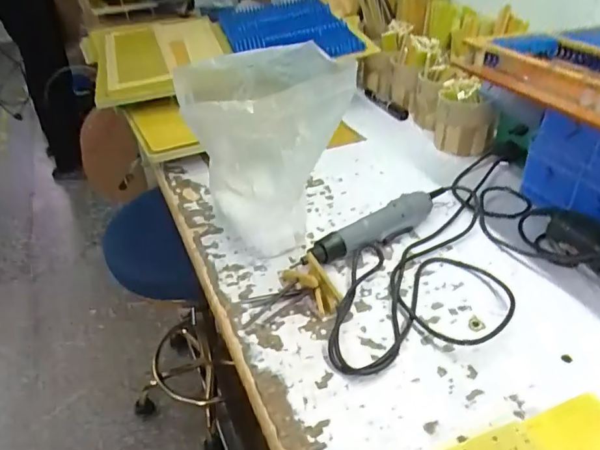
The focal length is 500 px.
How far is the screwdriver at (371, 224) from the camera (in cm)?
63.8
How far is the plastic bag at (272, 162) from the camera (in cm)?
61.2
